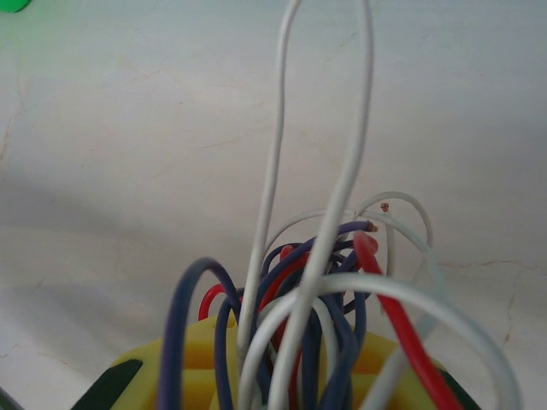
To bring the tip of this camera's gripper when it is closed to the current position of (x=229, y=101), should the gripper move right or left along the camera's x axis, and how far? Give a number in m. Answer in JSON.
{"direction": "left", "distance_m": 0.032}

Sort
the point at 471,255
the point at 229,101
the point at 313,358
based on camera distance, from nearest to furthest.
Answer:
the point at 313,358 → the point at 471,255 → the point at 229,101

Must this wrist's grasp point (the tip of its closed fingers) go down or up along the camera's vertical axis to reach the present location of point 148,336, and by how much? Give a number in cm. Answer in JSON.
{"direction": "down", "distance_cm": 6.0}

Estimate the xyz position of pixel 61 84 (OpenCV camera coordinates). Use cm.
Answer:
(-20.9, -12.0, 32.9)

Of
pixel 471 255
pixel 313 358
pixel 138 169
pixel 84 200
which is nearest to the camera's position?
pixel 313 358

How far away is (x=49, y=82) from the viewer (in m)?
0.338

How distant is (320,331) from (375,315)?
0.116 metres

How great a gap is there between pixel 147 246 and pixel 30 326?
0.148 meters

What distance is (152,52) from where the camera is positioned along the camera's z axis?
281mm

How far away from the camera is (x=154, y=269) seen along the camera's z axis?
0.245 m

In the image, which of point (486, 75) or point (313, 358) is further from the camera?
point (486, 75)

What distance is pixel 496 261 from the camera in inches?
6.30

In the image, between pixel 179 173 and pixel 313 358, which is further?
pixel 179 173

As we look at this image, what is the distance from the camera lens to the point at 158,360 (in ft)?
0.212

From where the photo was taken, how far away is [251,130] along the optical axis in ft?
0.751

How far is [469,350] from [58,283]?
30.6 centimetres

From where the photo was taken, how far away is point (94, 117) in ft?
0.985

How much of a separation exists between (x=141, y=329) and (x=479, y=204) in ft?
0.757

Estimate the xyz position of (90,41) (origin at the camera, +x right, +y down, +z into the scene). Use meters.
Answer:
(-0.175, -0.158, 0.320)

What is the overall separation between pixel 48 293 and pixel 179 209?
155mm

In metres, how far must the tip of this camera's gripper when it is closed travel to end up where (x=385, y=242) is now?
0.108

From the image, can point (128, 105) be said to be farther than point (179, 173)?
Yes

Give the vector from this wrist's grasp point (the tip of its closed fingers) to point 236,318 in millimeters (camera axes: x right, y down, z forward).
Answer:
(-10, -5, -9)

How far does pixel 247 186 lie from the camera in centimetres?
22.3

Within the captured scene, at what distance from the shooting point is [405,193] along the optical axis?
0.182 meters

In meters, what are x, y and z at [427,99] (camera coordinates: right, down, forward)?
(0.086, -0.058, 0.184)

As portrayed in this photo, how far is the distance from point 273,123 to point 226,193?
0.056 meters
